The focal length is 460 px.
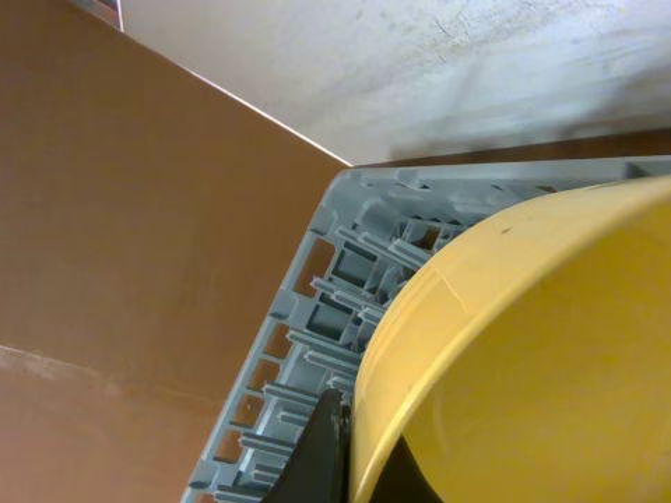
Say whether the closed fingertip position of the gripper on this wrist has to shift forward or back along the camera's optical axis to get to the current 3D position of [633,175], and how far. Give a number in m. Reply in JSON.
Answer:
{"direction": "forward", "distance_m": 0.084}

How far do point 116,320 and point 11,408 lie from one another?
156 millimetres

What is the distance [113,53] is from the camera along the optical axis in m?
0.588

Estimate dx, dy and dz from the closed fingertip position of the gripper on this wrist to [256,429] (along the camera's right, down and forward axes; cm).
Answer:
(-8.6, 15.3, 38.4)

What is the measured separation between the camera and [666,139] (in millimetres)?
286

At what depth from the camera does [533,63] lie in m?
0.283

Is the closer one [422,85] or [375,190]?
[422,85]

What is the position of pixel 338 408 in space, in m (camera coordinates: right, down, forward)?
(0.001, 0.028, 0.081)

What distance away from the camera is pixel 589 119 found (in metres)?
0.316

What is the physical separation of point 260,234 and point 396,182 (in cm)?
34.6

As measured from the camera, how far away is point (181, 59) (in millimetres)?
596

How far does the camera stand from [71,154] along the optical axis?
1.900 ft

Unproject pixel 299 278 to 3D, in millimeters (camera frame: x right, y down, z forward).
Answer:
(-37, 29, 478)

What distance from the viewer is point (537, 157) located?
388mm

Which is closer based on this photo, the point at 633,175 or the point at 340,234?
the point at 633,175

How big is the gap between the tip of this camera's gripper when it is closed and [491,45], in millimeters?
270

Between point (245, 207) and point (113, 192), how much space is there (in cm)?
17.1

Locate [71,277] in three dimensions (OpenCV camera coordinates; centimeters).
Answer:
(-33.4, 3.3, 59.0)

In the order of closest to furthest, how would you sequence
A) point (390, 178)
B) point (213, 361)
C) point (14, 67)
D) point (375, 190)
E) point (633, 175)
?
point (633, 175) < point (390, 178) < point (375, 190) < point (14, 67) < point (213, 361)

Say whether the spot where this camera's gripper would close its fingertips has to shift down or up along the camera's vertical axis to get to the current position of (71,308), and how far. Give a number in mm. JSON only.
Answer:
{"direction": "down", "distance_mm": 39}

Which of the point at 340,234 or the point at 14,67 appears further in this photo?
the point at 14,67

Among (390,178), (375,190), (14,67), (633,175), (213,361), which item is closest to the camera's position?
(633,175)

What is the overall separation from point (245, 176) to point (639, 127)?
19.69 inches

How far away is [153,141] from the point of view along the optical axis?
24.19 inches

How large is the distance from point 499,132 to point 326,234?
19.8cm

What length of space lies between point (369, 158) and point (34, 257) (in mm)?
452

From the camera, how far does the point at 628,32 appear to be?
225 millimetres
